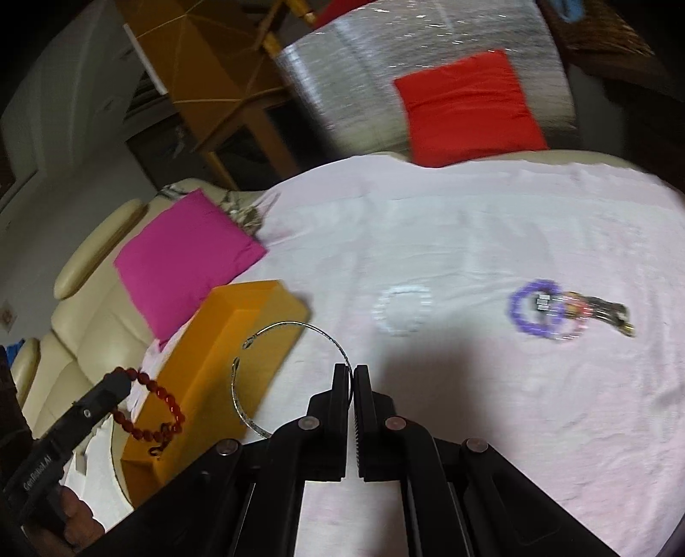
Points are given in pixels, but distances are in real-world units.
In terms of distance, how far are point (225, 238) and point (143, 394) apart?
467 millimetres

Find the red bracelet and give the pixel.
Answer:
(150,411)

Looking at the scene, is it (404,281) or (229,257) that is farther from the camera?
(229,257)

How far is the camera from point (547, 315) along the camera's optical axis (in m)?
0.178

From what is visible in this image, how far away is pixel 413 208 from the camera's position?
16.65 inches

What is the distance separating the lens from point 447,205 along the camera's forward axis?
0.378 m

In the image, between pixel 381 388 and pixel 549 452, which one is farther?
pixel 381 388

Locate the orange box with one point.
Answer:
(237, 341)

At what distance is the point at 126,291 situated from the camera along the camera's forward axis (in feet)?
1.997

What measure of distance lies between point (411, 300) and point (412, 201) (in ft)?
0.858

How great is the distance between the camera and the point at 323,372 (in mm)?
266

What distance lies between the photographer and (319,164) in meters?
1.015

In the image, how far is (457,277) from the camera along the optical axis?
0.856 ft

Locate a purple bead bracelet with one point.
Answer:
(535, 309)

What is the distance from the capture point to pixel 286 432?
7.2 centimetres

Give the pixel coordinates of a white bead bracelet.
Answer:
(403, 311)

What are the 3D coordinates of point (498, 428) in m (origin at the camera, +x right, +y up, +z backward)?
(0.106, -0.088, -0.146)

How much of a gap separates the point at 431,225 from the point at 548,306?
0.220 metres

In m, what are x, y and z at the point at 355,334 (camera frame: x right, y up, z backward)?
(0.009, -0.034, -0.279)

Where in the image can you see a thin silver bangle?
[257, 369]

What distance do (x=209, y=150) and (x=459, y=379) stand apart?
4.172 feet

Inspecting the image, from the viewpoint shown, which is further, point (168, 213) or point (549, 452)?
point (168, 213)

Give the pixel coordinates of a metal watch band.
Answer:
[608, 311]
